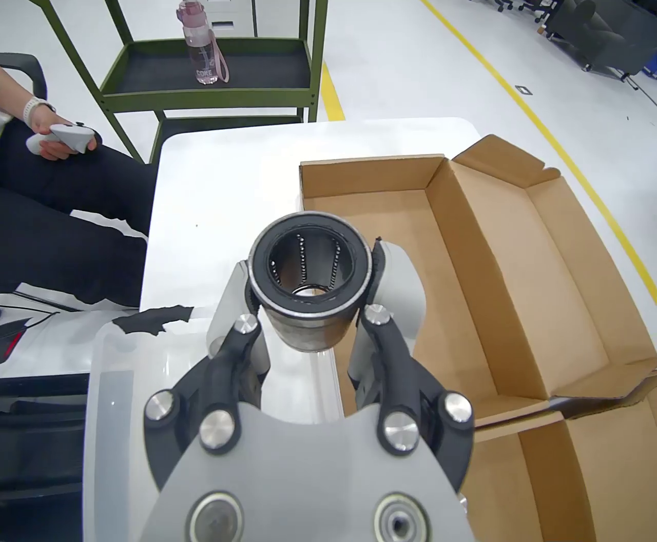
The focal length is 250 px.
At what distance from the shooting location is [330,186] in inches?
14.33

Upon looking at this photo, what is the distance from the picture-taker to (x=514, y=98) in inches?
64.21

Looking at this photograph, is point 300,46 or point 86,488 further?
point 300,46

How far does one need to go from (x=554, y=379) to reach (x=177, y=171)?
566 mm

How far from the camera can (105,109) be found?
27.01 inches

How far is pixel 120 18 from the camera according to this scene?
0.733 metres

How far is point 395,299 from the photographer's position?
0.099m

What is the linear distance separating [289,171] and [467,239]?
0.286 meters

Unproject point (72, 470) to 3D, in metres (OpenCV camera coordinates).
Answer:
(-0.514, 0.445, 0.442)

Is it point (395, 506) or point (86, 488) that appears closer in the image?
point (395, 506)

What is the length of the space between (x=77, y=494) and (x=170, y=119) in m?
1.294

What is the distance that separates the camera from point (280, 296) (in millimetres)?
102

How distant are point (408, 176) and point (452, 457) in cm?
36.9

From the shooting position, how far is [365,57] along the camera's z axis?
170.3 centimetres

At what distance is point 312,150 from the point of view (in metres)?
0.427

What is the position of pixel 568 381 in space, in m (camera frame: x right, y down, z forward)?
(0.263, 0.132, 0.235)

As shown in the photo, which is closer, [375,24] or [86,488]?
[86,488]

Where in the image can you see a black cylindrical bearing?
(308,257)
